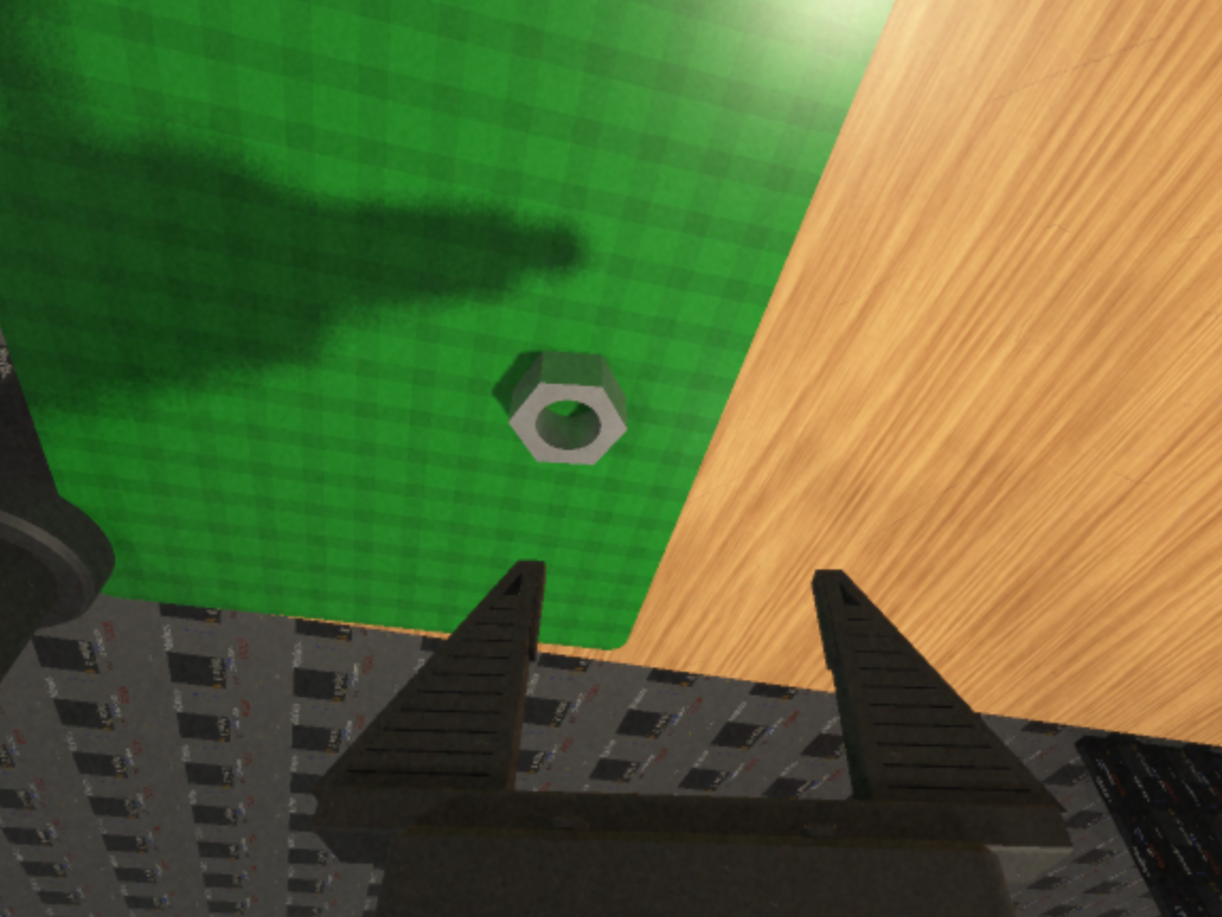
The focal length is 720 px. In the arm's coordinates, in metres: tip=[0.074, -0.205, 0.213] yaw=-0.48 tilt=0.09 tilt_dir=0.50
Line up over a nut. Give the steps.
Nut: at (568, 429)
Where the gripper would land: (645, 244)
Gap right in the picture ≈ -0.028 m
Gap up in the picture ≈ -0.076 m
Picture right, in the arm's axes = (cos(yaw), sin(yaw)) = (cos(-0.48), sin(-0.48)) = (0.887, -0.462)
Picture up, in the arm's axes = (-sin(yaw), cos(yaw)) = (0.462, 0.887)
Move = gap right × picture right + gap up × picture up = -0.028 × (0.887, -0.462) + (-0.076) × (0.462, 0.887) = (-0.060, -0.054) m
Target = tip + move = (0.074, -0.205) + (-0.060, -0.054) = (0.014, -0.259) m
Distance to move = √((-0.060)² + (-0.054)²) = 0.081 m
Already lined up (within 0.02 m)? 0.081 ≥ 0.02, so no
